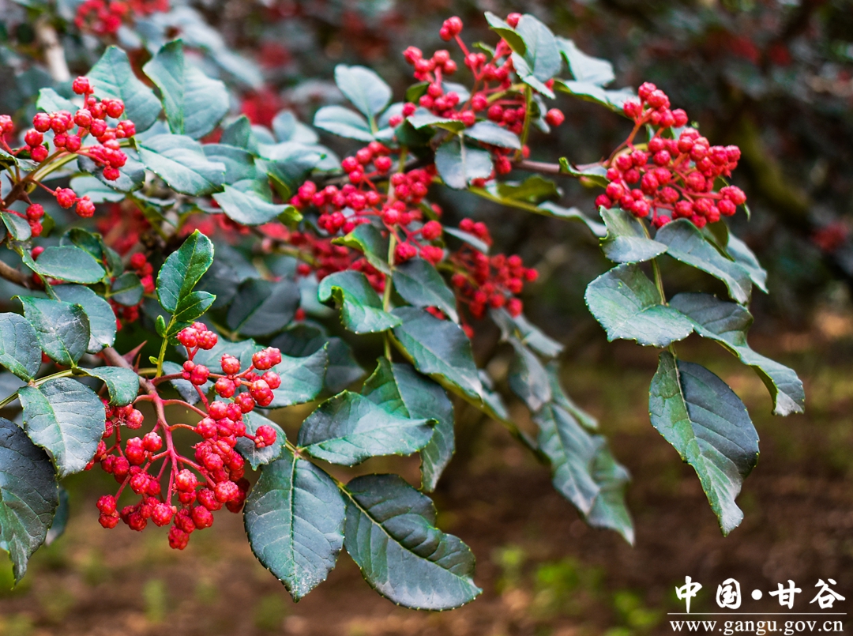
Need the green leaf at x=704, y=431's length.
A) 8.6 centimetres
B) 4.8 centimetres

B

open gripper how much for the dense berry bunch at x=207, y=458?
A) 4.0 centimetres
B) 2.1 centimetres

A

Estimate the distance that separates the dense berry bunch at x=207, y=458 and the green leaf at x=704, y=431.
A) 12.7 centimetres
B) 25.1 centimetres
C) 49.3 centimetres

A

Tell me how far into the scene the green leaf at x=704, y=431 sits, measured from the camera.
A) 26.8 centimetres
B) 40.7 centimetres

A

